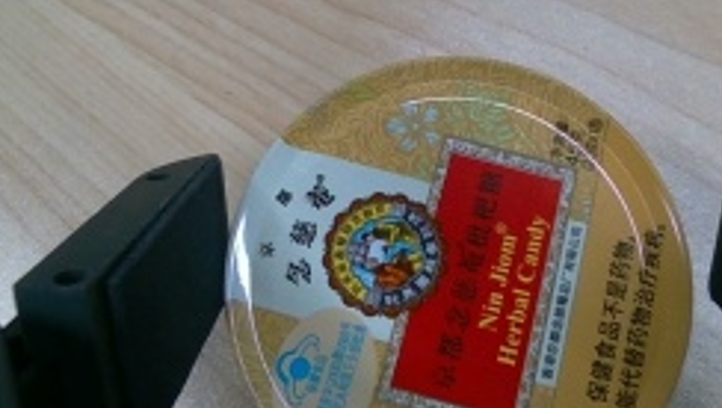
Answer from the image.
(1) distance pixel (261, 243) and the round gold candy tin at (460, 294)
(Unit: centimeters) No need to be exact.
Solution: Best guess: 3 centimeters.
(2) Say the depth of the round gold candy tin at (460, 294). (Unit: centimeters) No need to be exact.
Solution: Estimated at 10 centimeters.
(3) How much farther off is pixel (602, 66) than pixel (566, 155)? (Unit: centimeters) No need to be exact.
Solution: Pixel (602, 66) is farther by 3 centimeters.
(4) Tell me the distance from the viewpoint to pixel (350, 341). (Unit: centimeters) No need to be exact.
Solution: Its depth is about 10 centimeters.
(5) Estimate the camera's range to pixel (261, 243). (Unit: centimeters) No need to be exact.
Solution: 9 centimeters from the camera.
